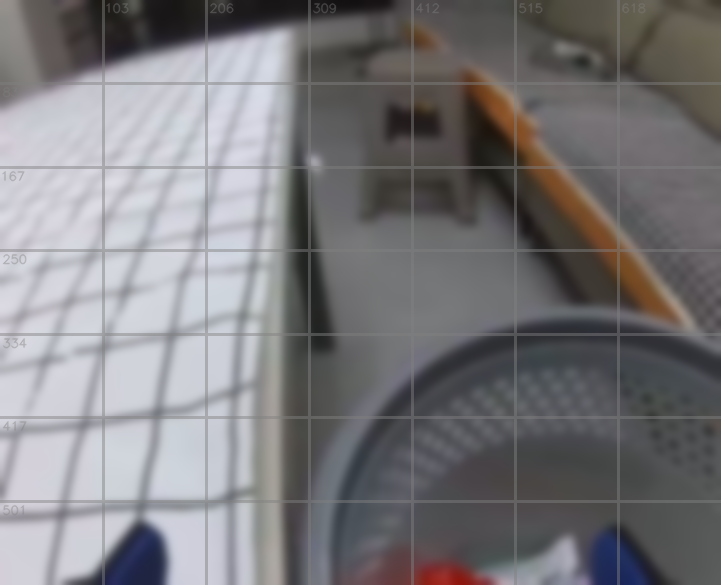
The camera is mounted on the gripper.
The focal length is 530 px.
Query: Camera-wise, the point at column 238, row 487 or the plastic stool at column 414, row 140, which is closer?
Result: The point at column 238, row 487.
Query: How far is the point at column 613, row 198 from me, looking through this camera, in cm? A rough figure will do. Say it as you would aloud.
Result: Ninety-one centimetres.
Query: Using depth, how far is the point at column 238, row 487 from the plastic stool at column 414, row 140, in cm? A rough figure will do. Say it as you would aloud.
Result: One hundred fifty centimetres.
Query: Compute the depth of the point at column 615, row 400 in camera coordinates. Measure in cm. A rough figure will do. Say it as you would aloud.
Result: Twenty-nine centimetres.
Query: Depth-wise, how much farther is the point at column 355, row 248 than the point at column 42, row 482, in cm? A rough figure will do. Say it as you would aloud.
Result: One hundred forty-one centimetres.
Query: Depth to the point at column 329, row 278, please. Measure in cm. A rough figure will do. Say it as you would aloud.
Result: One hundred forty-nine centimetres.
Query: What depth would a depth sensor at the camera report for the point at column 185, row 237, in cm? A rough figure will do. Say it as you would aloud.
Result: Thirty-two centimetres.
